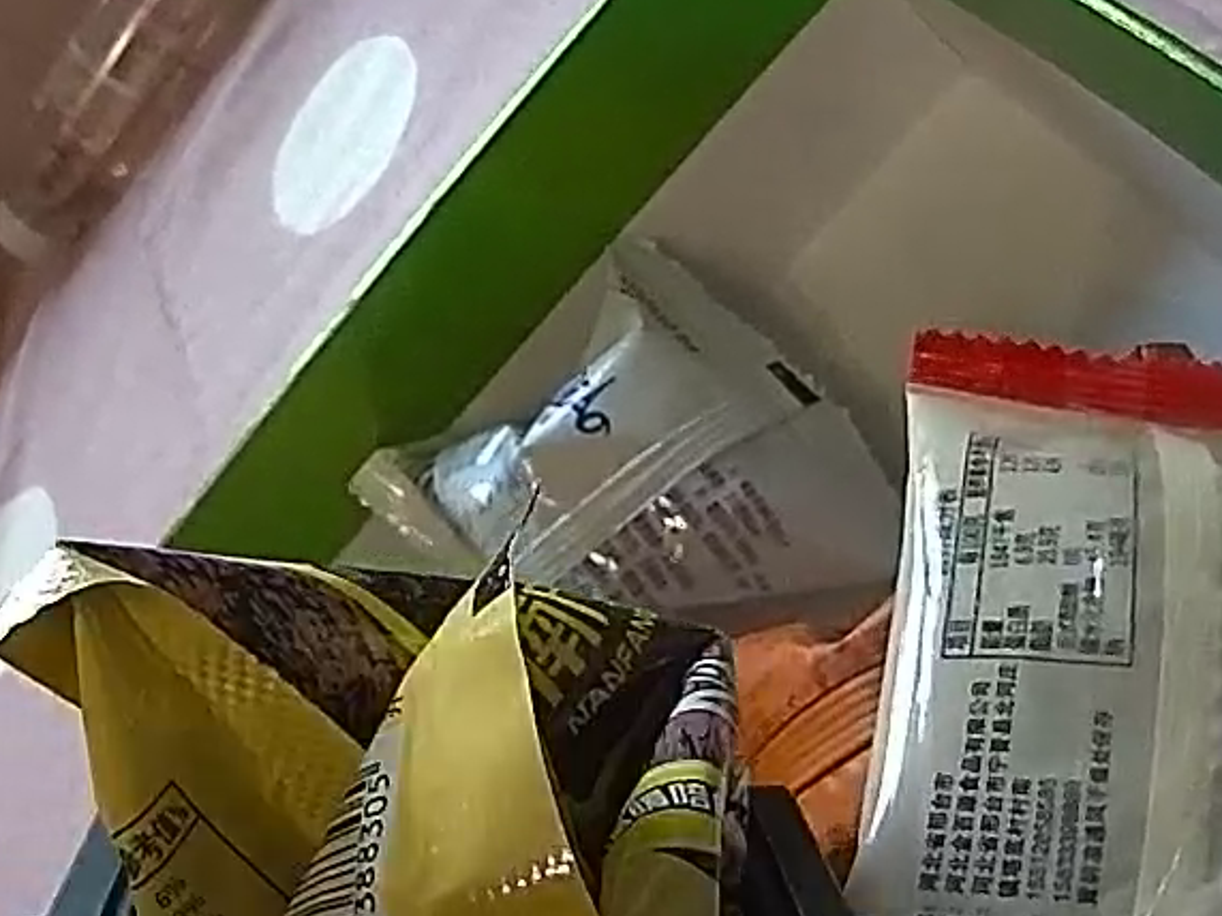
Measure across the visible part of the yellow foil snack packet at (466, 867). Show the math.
Actual size ≈ 4.4 cm
Endpoints: (134, 891), (738, 849)
Size in pixels = √((738 - 134)² + (891 - 849)²) = 605 px
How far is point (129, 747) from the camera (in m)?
0.089
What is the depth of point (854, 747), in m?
0.141
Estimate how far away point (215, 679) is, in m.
0.090
